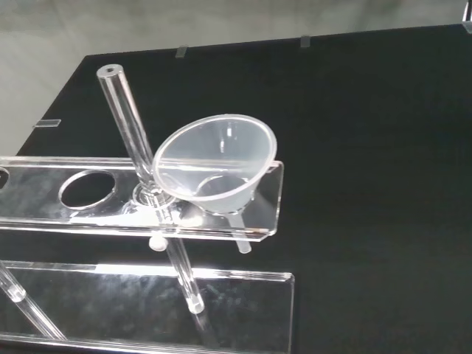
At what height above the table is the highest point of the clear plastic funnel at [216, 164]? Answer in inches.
8.6 inches

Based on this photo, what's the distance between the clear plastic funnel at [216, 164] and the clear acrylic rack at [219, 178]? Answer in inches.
0.5 inches

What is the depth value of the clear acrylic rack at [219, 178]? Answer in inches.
13.5 inches

